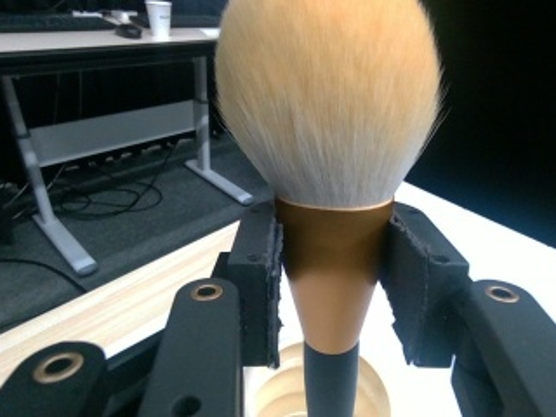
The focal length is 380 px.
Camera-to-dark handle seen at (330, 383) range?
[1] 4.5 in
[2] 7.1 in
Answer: [1] 4.5 in
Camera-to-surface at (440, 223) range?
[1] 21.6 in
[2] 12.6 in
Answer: [1] 21.6 in
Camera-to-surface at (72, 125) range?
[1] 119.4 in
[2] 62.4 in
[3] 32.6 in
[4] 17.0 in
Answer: [2] 62.4 in
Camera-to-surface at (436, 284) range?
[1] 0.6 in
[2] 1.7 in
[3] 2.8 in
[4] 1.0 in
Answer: [3] 2.8 in
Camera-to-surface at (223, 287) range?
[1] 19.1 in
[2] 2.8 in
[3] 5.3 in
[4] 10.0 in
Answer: [2] 2.8 in
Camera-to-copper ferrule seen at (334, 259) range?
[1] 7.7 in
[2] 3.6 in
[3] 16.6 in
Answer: [2] 3.6 in
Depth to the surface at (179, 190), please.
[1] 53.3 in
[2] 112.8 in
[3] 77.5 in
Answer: [3] 77.5 in
